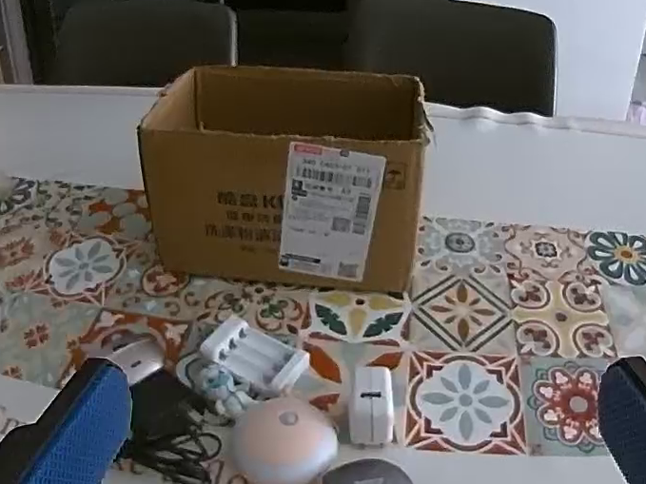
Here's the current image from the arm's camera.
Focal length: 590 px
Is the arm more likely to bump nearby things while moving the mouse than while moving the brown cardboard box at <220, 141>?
no
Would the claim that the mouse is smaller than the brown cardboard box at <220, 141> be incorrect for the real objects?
no
